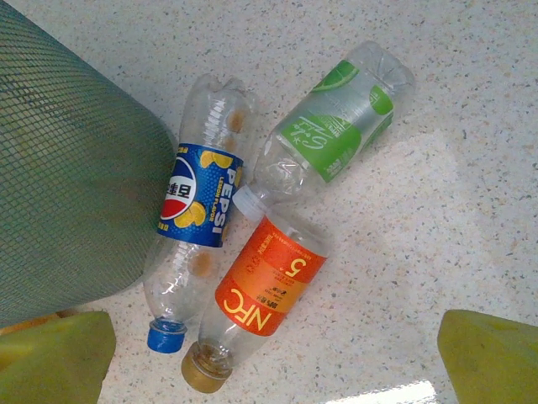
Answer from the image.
A scan reads the image's pixels row by row starting from the top. Which does it reach first, the green-labelled bottle at (336, 126) or the NFC bottle at (269, 287)?
=> the green-labelled bottle
If this photo were rotated 180 degrees, which would then sit nearer the top edge, the Pepsi bottle at (197, 198) or the green-labelled bottle at (336, 126)?
=> the Pepsi bottle
To stack the Pepsi bottle at (197, 198) on top of the green-labelled bottle at (336, 126), which way across the picture must the Pepsi bottle at (197, 198) be moved, left or right?
=> right
A curtain drawn across the picture starting from the left side would cover which first, the green-labelled bottle at (336, 126) or the Pepsi bottle at (197, 198)?
=> the Pepsi bottle
If the robot must leave behind whichever item appears nearer the top of the photo, which of the NFC bottle at (269, 287) or the Pepsi bottle at (197, 198) does it take?
=> the NFC bottle
